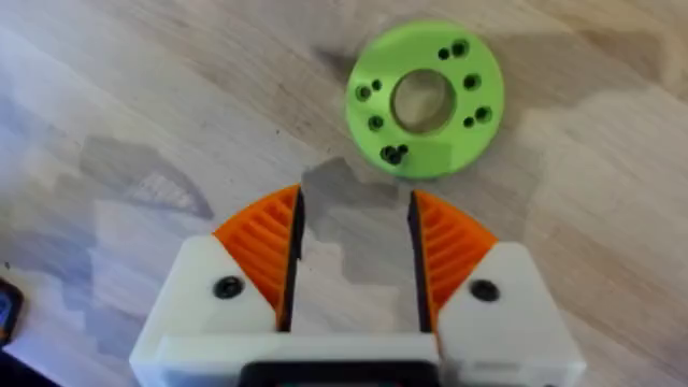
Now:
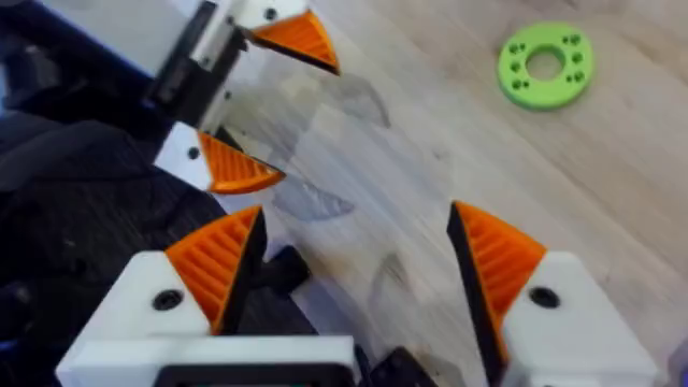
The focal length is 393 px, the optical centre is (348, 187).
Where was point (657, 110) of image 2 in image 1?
[608, 138]
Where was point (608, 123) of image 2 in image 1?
[538, 170]
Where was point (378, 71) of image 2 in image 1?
[162, 137]
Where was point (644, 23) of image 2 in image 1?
out of view
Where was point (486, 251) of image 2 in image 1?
on the gripper
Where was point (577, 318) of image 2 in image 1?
on the gripper
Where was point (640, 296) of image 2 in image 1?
out of view
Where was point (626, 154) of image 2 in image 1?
[568, 215]
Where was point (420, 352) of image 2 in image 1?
out of view
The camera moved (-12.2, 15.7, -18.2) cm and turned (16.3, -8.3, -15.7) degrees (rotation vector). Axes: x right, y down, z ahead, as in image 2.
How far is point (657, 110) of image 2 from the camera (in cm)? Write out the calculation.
In image 1: (608, 138)
Lens distortion: small
Without the rotation = (608, 138) rotated by (-16.3, 8.3, 15.7) degrees = (698, 343)
Shift in y = 343 - 110 = 233 px
Pixels from centre = 343 - 187 = 156 px
Depth = (focal length * move down - pixels from centre * move ahead) / shift = (393 * 15.7 - 156 * (-18.2)) / 233 = (6170.1 - (-2839.2)) / 233 = 9009.3 / 233 = 38.7 cm
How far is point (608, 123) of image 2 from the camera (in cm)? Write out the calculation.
In image 1: (538, 170)
Lens distortion: small
Without the rotation = (538, 170) rotated by (-16.3, 8.3, 15.7) degrees = (607, 355)
Shift in y = 355 - 123 = 232 px
Pixels from centre = 355 - 187 = 168 px
Depth = (focal length * move down - pixels from centre * move ahead) / shift = (393 * 15.7 - 168 * (-18.2)) / 232 = (6170.1 - (-3057.6)) / 232 = 9227.7 / 232 = 39.8 cm
